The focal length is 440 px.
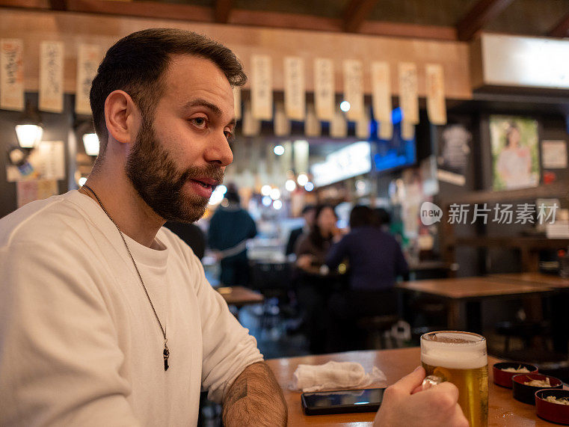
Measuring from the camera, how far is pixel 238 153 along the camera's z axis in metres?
8.63

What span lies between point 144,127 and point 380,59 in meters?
3.88

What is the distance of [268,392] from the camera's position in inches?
43.8

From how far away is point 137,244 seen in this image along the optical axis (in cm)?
104

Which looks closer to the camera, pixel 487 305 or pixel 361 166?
pixel 487 305

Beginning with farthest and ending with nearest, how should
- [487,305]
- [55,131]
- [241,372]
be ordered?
[487,305] → [55,131] → [241,372]

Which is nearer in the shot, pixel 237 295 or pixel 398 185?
pixel 237 295

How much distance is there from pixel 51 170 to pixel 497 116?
200 inches

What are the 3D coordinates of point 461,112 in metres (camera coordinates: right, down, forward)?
(2.21, -1.26, 5.42)

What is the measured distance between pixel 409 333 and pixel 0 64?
4296 mm

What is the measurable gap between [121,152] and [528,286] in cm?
316

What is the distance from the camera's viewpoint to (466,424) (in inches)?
27.0

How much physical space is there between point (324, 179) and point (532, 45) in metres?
6.10

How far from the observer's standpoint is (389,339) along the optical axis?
4.38 metres

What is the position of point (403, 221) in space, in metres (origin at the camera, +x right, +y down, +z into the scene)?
(1.80, 0.12, 6.59)

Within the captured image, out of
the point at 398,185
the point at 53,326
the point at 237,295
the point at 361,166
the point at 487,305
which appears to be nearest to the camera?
the point at 53,326

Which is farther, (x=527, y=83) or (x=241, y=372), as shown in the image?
(x=527, y=83)

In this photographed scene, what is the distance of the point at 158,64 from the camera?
41.4 inches

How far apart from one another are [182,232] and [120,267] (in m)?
2.01

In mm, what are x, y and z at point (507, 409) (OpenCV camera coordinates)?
(511, 449, 996)

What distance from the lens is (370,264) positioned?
3.96m

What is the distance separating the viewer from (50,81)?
141 inches

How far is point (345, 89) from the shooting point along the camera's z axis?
411cm
